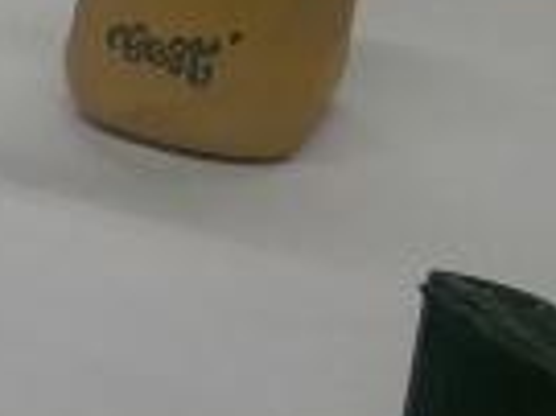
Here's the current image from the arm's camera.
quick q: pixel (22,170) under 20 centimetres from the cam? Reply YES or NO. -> NO
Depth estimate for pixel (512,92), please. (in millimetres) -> 316
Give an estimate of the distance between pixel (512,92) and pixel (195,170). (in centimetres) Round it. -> 11
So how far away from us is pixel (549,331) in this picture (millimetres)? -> 93
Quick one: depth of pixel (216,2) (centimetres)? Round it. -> 24
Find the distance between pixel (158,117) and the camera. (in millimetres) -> 255
